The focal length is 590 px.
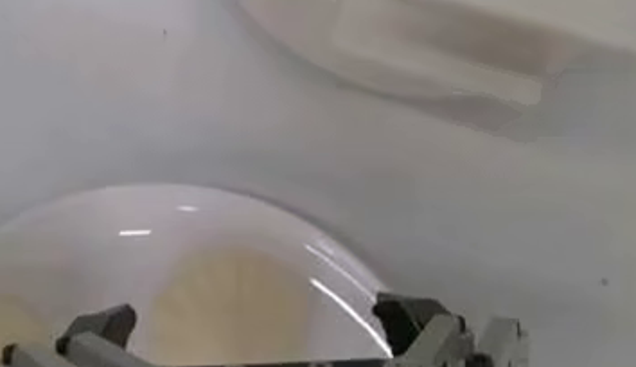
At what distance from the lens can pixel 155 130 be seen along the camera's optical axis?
333 mm

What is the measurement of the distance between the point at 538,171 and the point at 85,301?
0.276 m

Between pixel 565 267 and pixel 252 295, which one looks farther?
pixel 565 267

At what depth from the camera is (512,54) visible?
228 millimetres

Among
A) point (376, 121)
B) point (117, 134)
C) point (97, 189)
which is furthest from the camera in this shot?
point (376, 121)

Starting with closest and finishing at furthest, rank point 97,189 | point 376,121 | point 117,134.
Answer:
point 97,189 < point 117,134 < point 376,121

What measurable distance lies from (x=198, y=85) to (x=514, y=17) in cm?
21.3

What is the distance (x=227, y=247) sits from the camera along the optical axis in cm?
31.5

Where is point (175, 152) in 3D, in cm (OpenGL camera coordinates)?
(-8.3, 1.8, -33.4)

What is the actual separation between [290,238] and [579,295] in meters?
0.179

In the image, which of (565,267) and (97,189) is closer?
(97,189)

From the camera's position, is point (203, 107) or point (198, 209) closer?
point (198, 209)

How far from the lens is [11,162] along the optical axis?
311 mm

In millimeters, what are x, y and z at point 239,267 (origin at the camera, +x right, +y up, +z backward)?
(-43, -45, -317)

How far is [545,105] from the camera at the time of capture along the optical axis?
0.391m

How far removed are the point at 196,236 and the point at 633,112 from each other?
0.286 metres

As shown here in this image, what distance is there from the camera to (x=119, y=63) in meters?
0.335

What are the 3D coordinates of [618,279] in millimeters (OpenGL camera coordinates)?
(175, -57, -382)

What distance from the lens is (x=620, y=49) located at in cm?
17.6

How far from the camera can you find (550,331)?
0.367 metres

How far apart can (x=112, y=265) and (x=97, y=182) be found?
1.96 inches

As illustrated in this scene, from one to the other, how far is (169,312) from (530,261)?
0.698ft

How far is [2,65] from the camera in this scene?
1.045 feet
